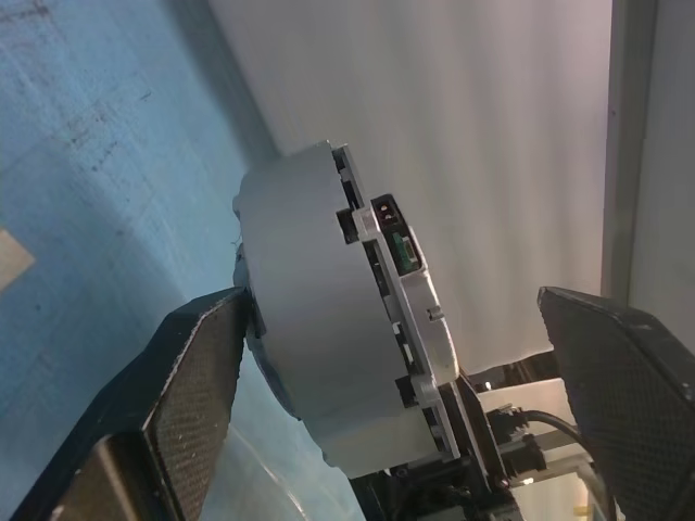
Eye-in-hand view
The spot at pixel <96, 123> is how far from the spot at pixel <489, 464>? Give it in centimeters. Around 20.7 centimetres.
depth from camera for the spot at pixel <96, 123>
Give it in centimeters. The camera is 17.6 centimetres from the spot at pixel <96, 123>.
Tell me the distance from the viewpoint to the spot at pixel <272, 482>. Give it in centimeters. Looks like 22.6 centimetres.
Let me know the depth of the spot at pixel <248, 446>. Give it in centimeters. That's 21.3 centimetres.
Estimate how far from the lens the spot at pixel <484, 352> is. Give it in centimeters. Maybe 86.2 centimetres.
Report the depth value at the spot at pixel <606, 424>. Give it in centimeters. Roughly 7.8 centimetres.
